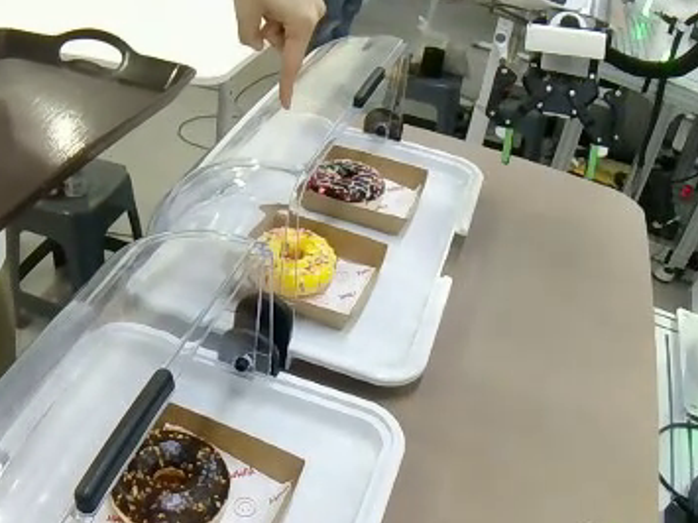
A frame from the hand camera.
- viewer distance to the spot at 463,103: 95.2 inches.
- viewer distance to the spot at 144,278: 25.6 inches.
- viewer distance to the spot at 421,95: 91.6 inches.
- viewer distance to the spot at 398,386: 24.3 inches.
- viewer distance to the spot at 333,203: 32.1 inches.
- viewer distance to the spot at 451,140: 40.2 inches.
